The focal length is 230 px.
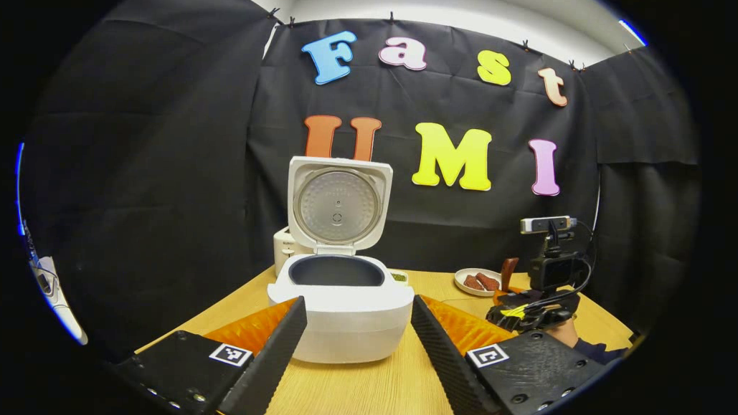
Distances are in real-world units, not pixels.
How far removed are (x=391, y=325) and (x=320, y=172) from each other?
342mm

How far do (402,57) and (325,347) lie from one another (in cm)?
110.7

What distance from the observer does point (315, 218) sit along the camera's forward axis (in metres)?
0.50

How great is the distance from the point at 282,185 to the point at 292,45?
776 millimetres

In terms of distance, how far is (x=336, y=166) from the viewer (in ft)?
1.47

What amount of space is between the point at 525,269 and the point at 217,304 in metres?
1.13

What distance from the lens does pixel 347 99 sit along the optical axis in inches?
32.13

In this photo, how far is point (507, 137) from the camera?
78.3 cm

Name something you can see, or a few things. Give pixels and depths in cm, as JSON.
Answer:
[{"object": "white rice cooker", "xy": [341, 311], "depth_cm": 25.3}]

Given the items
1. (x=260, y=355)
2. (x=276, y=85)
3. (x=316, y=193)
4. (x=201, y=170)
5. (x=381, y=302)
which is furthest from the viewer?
(x=276, y=85)

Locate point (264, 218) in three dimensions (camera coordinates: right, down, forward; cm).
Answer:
(-42.4, 5.5, 85.9)

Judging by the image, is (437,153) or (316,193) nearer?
(316,193)

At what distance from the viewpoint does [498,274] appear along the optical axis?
2.186ft

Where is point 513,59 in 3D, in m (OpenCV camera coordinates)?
(0.735, -0.839, 0.733)

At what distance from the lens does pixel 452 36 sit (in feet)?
2.44

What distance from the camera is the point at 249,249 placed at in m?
0.85

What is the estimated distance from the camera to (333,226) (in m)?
0.51

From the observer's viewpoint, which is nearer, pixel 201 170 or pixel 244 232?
pixel 201 170
